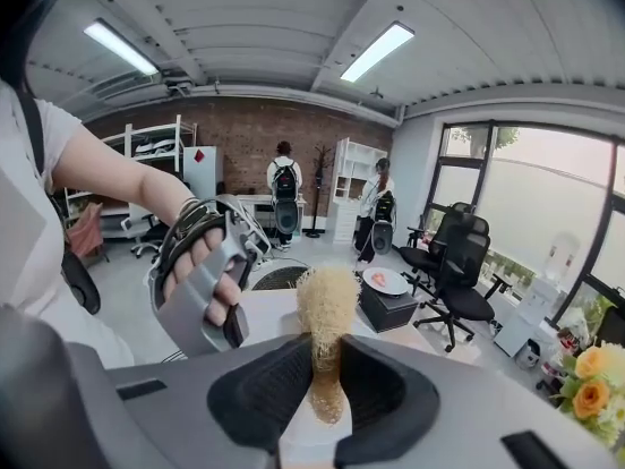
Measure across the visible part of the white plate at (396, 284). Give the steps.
True size: about 14.9 cm
Edge pixels: (363, 275), (407, 286)
Size in the image = sqrt((407 - 363)^2 + (286 - 275)^2) = 45 px
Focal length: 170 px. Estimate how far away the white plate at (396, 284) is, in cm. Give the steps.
Depth = focal length * true size / size in the image = 170 * 14.9 / 45 = 56.3 cm
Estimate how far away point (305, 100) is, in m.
2.379
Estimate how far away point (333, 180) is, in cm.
316.0
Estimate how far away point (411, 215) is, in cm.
295.9
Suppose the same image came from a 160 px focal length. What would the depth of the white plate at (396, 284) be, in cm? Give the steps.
Depth = focal length * true size / size in the image = 160 * 14.9 / 45 = 53.0 cm
